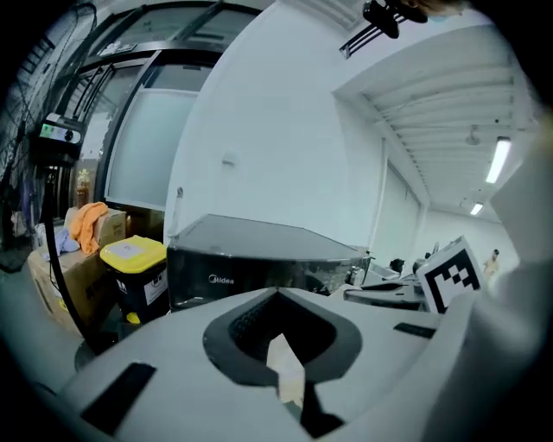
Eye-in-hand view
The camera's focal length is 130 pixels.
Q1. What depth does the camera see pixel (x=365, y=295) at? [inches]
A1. Roughly 6.1 inches

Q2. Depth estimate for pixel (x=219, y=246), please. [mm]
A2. Roughly 242 millimeters

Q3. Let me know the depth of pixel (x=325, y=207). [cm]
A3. Roughly 122.6 centimeters

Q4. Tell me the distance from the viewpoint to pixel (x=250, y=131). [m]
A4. Roughly 0.856 meters

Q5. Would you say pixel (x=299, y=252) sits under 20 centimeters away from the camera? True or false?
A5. False

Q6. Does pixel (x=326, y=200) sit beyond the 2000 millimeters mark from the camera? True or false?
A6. False

